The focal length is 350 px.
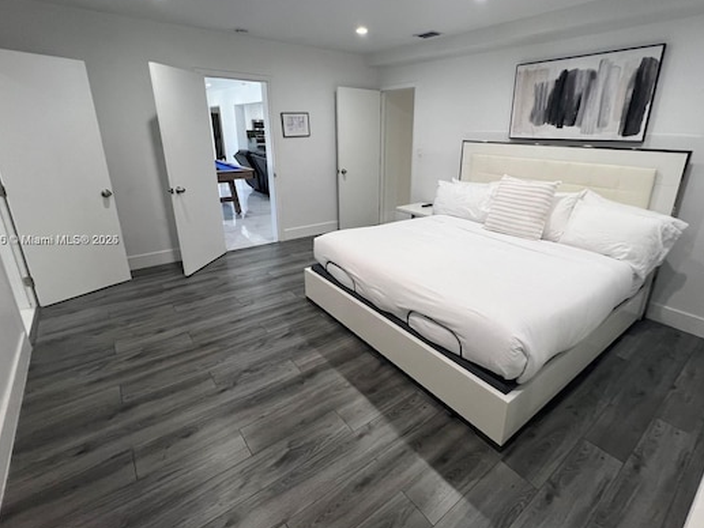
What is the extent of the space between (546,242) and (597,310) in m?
0.86

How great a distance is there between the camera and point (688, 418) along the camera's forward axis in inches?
69.9

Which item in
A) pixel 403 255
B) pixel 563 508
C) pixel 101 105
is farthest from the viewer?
pixel 101 105

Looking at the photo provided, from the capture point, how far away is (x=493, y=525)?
1.38 metres

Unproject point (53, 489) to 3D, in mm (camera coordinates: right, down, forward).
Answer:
(-1233, 932, 1644)

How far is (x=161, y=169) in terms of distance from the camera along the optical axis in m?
3.82

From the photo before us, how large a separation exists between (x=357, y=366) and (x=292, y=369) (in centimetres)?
41

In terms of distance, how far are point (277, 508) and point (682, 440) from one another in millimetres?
1945

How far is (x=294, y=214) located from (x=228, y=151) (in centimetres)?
646

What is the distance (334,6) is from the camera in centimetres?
275

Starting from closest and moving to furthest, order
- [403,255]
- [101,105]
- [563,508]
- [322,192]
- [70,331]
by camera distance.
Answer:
[563,508] → [403,255] → [70,331] → [101,105] → [322,192]

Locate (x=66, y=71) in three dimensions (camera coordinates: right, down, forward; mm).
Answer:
(-2321, -1593, 2967)

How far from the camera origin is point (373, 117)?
4.94 m

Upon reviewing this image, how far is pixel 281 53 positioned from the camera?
13.4ft

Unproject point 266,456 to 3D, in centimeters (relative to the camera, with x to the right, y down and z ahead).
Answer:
(-39, 89, 173)

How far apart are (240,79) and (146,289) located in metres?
2.53

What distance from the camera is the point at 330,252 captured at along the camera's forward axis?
105 inches

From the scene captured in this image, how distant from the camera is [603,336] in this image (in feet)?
7.00

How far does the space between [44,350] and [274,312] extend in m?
1.50

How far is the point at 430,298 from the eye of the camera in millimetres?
1841

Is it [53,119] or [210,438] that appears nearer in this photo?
[210,438]

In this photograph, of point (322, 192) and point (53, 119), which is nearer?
point (53, 119)

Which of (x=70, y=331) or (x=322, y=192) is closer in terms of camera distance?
(x=70, y=331)
